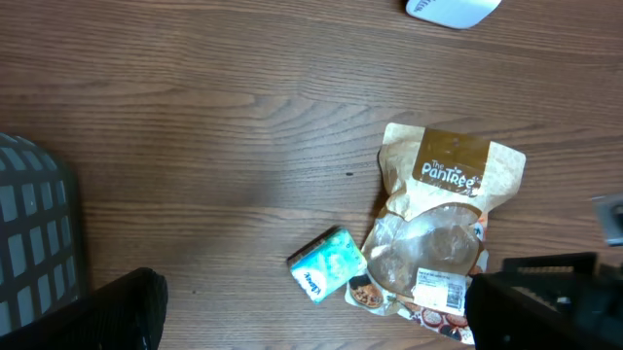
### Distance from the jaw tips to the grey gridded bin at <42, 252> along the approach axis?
0.113 m.

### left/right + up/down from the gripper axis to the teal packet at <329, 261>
Right 0.017 m and down 0.161 m.

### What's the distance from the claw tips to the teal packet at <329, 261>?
0.254 m.

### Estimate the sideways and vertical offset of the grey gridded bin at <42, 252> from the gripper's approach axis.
Left 0.202 m and down 0.081 m.

